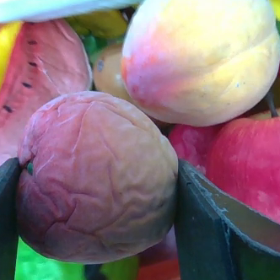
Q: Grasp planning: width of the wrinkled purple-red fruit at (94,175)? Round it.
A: 0.05 m
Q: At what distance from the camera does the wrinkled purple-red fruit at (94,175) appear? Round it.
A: 0.11 m
